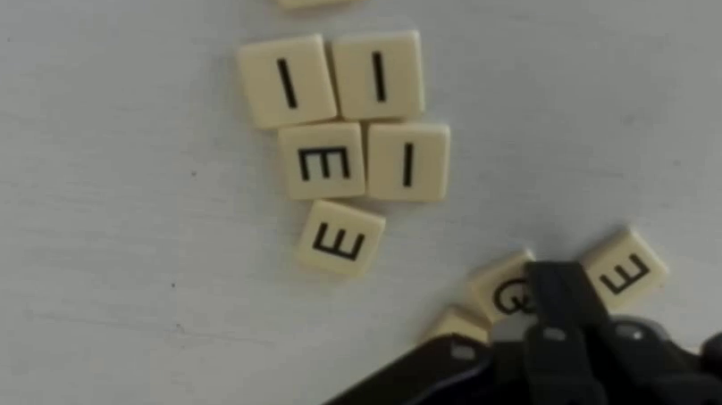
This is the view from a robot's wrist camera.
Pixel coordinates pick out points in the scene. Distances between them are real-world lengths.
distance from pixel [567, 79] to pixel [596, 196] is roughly three centimetres
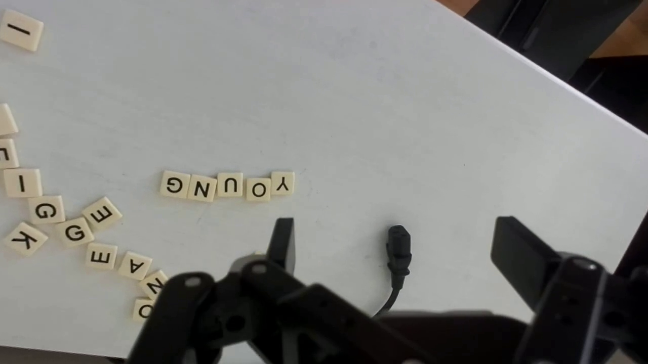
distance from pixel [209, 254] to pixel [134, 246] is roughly five centimetres
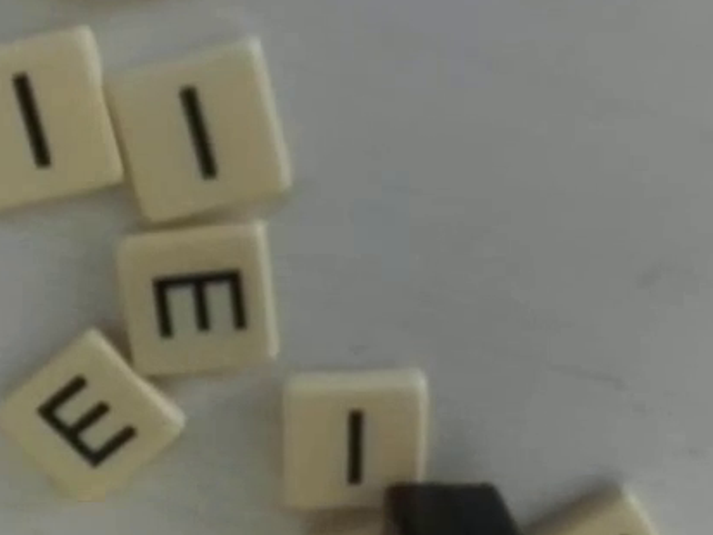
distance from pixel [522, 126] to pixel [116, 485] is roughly seven centimetres
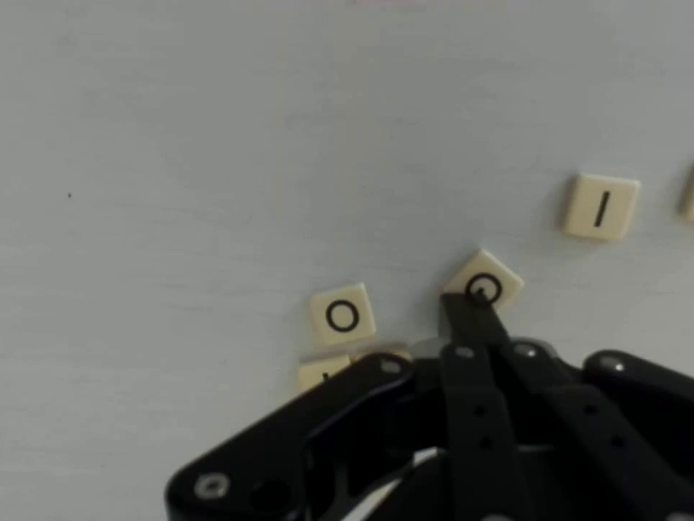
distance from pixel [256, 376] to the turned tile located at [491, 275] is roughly nine centimetres
